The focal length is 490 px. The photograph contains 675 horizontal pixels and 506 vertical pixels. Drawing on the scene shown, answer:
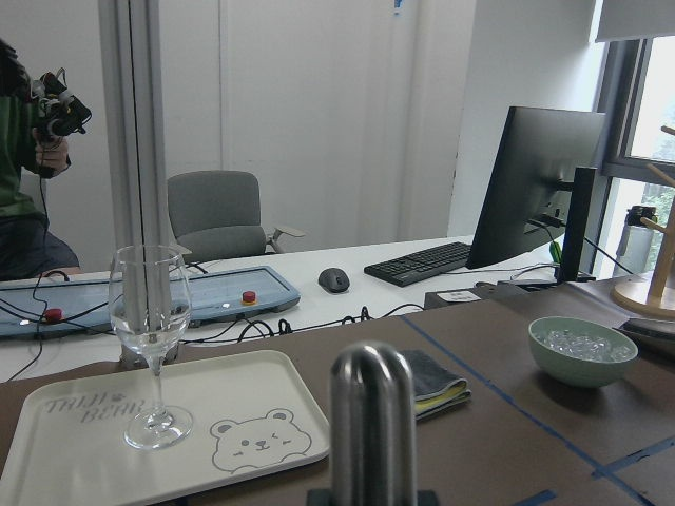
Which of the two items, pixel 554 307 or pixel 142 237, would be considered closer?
pixel 142 237

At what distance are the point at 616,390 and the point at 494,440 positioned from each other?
0.224 meters

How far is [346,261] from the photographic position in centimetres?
141.6

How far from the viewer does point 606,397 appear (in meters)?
0.626

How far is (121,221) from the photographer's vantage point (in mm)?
583

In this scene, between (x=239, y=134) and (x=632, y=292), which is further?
(x=239, y=134)

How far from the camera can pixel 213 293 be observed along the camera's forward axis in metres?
1.089

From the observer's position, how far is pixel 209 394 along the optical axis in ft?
1.938

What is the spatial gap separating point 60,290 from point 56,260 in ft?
1.015

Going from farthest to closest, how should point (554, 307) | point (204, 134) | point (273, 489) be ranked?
point (204, 134) → point (554, 307) → point (273, 489)

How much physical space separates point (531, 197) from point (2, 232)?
1.358 meters

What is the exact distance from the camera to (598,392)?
635 mm

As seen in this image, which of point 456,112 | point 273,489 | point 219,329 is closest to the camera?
point 273,489

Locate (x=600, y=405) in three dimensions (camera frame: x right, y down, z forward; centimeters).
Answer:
(32.7, 18.6, 60.9)

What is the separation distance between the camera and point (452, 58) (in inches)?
89.55

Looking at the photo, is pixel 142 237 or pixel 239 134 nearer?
pixel 142 237

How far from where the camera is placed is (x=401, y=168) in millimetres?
2661

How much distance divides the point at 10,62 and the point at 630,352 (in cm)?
124.8

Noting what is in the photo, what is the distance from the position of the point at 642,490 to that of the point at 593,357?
7.64 inches

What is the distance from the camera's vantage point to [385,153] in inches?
108.34

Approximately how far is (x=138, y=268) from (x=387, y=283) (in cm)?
85.8

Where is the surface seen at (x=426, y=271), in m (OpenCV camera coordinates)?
(0.238, 0.042, 1.317)

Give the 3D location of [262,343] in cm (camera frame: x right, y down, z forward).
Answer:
(-11.1, 12.8, 72.0)
